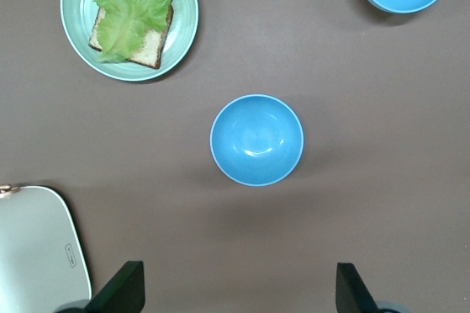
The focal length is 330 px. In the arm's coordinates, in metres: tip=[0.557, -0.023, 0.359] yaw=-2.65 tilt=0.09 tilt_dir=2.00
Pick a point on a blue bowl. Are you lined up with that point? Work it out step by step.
Blue bowl: pixel (256, 140)
Going straight down, the gripper lands at: (256, 146)
Offset right in the picture ≈ 0.000 m
Offset up in the picture ≈ 0.009 m
Picture right, in the arm's axes = (cos(yaw), sin(yaw)) = (cos(-2.65), sin(-2.65)) = (-0.882, -0.472)
Picture up, in the arm's axes = (-sin(yaw), cos(yaw)) = (0.472, -0.882)
Move = offset right * picture right + offset up * picture up = 0.000 * (-0.882, -0.472) + 0.009 * (0.472, -0.882) = (0.004, -0.008) m
New position = tip + move = (0.557, -0.023) + (0.004, -0.008) = (0.561, -0.031) m
Length of the move = sqrt(0.004^2 + (-0.008)^2) = 0.009 m
Lined up (within 0.02 m)? 0.009 < 0.02, so yes
